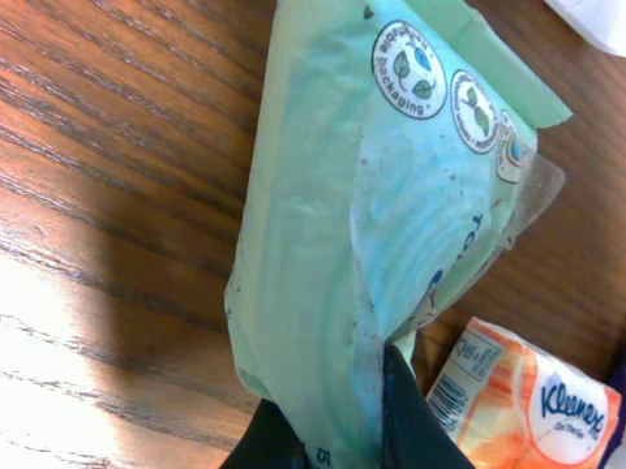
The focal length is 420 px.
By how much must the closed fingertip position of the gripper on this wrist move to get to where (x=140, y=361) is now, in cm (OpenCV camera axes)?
(-4.3, -0.5, 0.3)

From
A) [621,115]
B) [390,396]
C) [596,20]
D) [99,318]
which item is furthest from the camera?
[621,115]

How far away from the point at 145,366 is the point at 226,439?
30mm

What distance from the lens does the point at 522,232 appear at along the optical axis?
0.448 feet

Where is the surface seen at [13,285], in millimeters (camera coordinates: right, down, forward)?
(-59, 10, 86)

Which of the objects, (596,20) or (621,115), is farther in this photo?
(621,115)

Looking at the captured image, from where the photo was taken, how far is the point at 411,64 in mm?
91

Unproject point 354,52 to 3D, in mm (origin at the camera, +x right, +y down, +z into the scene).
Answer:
(8, -36, 83)

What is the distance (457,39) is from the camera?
105mm

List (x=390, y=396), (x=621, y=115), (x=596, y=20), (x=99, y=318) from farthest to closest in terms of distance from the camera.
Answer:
1. (x=621, y=115)
2. (x=596, y=20)
3. (x=99, y=318)
4. (x=390, y=396)

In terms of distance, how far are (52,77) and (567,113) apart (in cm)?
13.3

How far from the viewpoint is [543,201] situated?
0.132 m

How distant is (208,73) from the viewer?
0.092 m

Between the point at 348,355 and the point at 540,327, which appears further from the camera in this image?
the point at 540,327

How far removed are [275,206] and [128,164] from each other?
0.120 feet

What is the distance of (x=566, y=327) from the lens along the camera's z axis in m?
0.154

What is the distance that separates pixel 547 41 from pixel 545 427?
0.373ft

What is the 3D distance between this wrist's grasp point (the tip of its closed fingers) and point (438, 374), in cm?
5.4

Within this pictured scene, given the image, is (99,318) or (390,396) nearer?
(390,396)

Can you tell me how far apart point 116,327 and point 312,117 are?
6.3 cm

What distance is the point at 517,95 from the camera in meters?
0.117

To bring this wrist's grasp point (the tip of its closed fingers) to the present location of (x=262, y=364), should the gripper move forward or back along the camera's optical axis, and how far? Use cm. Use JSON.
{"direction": "back", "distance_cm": 2.5}

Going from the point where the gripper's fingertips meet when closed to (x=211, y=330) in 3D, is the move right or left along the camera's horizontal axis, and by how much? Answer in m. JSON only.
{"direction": "left", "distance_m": 0.028}

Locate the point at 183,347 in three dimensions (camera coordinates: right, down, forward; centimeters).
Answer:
(-3.1, 2.7, 10.1)

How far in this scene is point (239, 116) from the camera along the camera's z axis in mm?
96

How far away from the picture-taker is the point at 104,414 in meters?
0.097

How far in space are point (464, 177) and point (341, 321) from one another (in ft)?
0.179
